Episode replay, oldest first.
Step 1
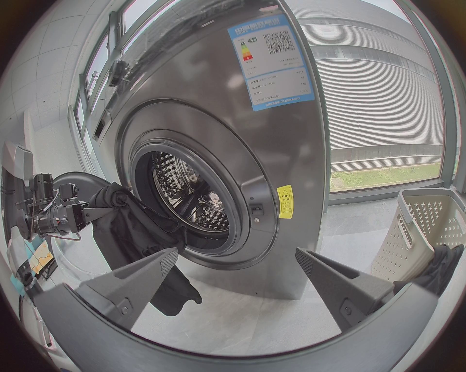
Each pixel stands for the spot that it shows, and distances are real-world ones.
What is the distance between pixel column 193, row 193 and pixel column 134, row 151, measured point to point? 42.6 centimetres
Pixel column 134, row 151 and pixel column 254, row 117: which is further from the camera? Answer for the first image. pixel column 134, row 151
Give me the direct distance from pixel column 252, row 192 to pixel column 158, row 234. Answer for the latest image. 24.5 centimetres
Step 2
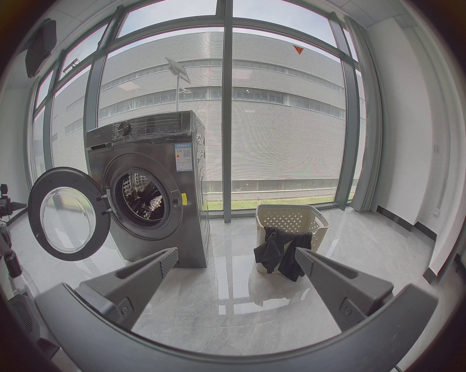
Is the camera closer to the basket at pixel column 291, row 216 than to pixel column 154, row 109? yes
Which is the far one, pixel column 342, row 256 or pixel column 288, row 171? pixel column 288, row 171
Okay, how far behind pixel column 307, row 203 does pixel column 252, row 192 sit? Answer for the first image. 3.1 centimetres
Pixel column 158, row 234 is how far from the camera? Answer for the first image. 26.1 centimetres
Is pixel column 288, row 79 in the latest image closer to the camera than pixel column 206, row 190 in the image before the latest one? no
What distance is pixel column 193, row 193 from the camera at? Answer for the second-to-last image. 64.2 centimetres
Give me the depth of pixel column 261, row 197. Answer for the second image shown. 131.9 centimetres
